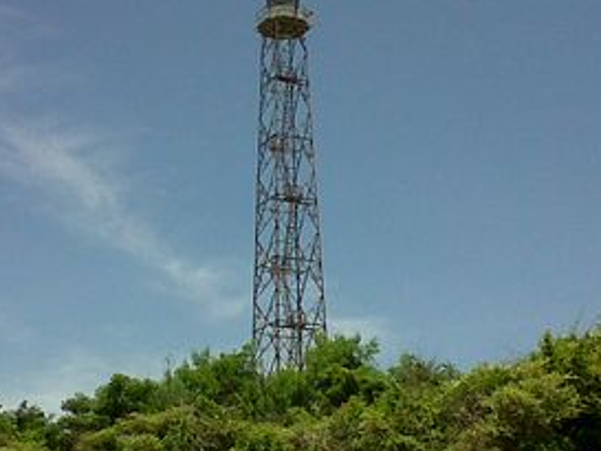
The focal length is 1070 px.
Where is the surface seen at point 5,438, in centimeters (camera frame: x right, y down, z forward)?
(-1420, 1029, 5008)

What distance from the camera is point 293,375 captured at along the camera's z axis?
4349 cm

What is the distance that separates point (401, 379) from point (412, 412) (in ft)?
34.3

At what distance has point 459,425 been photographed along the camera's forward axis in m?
26.6

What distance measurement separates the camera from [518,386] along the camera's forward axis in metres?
25.2

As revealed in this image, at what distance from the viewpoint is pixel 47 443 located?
52414 millimetres

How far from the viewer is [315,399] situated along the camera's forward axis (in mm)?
41419

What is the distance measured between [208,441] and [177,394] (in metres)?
27.2

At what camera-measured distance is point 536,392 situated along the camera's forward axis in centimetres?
2459

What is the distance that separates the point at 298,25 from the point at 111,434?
2167 centimetres

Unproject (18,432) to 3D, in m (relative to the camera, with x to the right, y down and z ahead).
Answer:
(-14.65, 10.78, 54.17)

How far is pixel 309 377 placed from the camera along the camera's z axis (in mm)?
42685

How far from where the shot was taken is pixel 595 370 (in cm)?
2556

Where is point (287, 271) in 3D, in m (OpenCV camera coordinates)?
(-0.67, 2.28, 51.87)

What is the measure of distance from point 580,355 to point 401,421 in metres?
4.62

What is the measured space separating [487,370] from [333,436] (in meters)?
4.33

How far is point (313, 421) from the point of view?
3179cm
